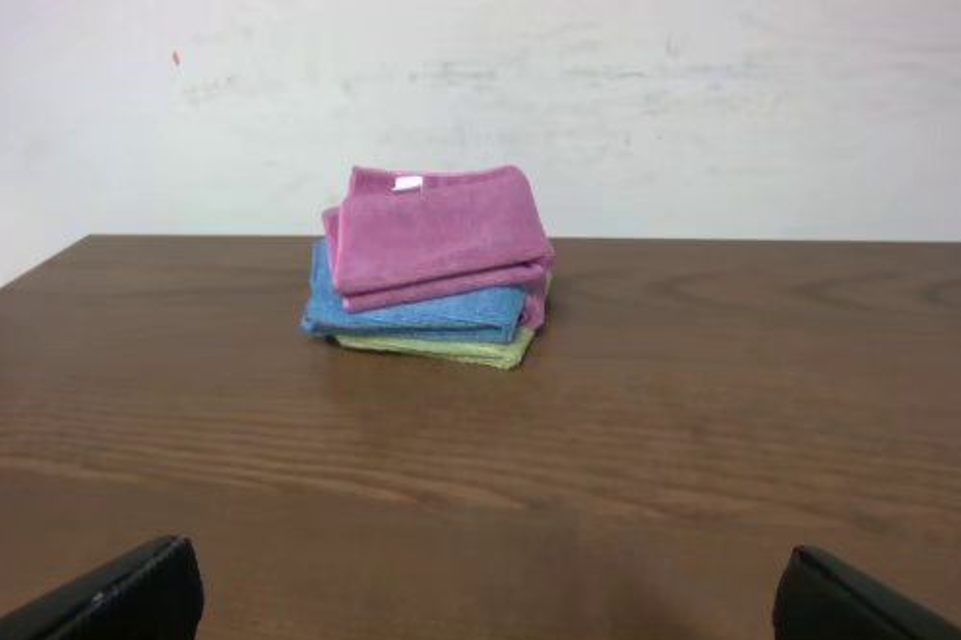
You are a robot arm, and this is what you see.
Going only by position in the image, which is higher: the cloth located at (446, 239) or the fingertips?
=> In the image, the cloth located at (446, 239) appears higher than the fingertips.
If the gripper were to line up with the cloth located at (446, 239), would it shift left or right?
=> That's left.
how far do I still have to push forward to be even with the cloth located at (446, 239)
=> Estimated 34 centimetres.
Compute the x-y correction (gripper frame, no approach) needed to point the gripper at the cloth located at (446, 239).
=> It's 2 centimetres left and 5 centimetres down.
